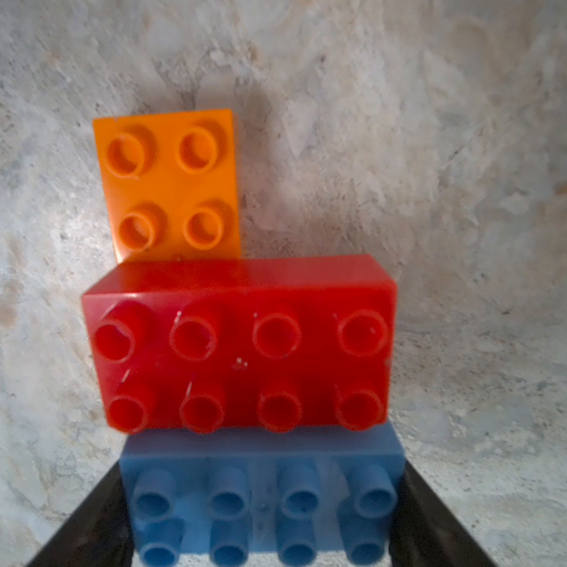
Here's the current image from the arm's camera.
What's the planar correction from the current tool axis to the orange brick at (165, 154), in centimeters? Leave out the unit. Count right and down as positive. [-2.1, -7.3]
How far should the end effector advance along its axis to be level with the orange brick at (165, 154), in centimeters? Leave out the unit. 1.9
